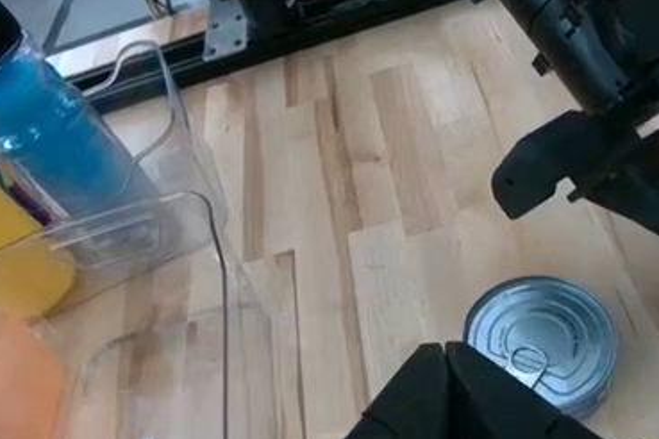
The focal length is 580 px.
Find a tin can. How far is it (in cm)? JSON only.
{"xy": [540, 325], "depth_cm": 33.0}
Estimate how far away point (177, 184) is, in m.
0.487
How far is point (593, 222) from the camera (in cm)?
39.8
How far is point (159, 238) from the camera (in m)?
0.464
